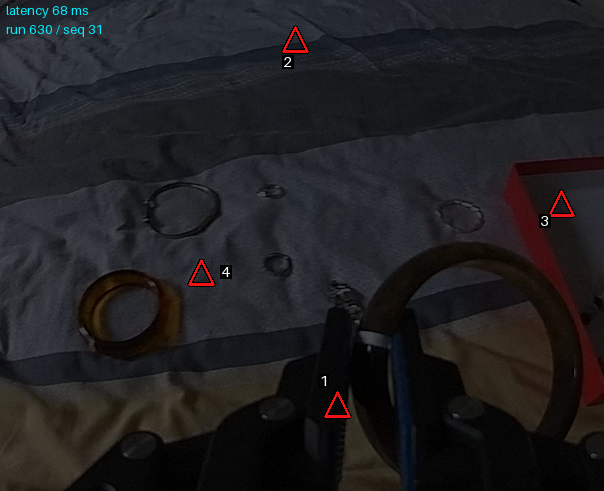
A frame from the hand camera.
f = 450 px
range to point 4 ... 34.8 cm
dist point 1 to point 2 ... 60.6 cm
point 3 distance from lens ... 35.4 cm
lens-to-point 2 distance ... 59.5 cm
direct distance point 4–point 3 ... 31.5 cm
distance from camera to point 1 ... 8.2 cm
